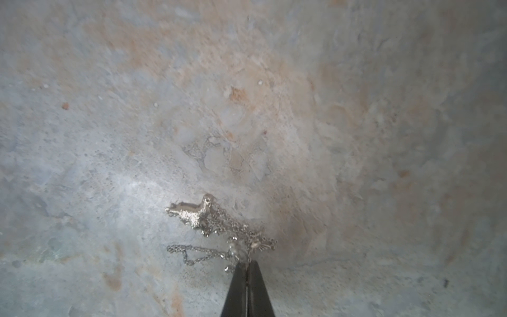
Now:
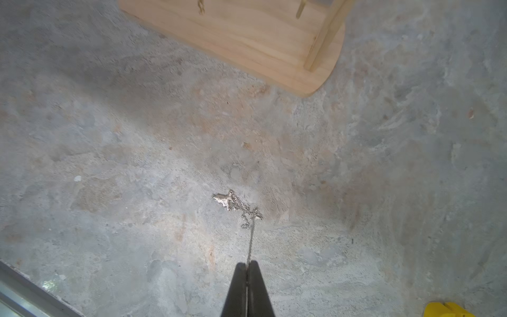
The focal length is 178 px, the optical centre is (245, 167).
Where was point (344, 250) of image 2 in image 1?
[427, 298]
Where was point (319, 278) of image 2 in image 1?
out of view
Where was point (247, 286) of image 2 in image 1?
on the gripper
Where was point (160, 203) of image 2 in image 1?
[66, 223]
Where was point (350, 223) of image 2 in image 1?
[448, 252]
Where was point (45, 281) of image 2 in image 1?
out of view
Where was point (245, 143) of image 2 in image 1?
[236, 90]
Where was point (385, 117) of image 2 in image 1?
out of view
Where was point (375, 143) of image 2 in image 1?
out of view
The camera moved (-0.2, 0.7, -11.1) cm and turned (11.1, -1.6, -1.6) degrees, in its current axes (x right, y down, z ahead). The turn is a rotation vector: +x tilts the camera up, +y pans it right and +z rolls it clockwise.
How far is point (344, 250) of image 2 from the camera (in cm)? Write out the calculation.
Same point in image 1: (427, 298)
Lens distortion: small, but non-square pixels can throw off triangulation
Estimated depth ~ 19.5 cm
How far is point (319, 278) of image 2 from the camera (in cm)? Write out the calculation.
Same point in image 1: out of view, so can't triangulate
Estimated depth ~ 19.6 cm
